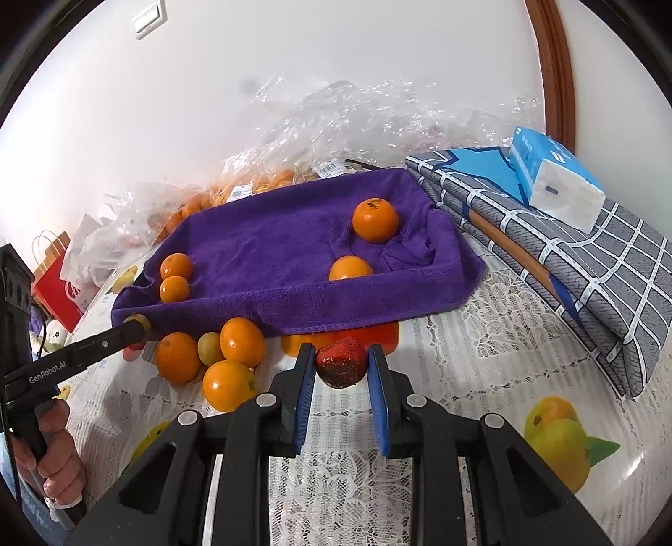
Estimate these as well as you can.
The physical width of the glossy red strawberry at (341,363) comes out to 0.022 metres.
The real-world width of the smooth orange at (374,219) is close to 0.042 metres.
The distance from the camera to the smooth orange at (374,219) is 0.218 metres.
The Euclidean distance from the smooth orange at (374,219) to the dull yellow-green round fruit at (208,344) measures 0.167 metres.
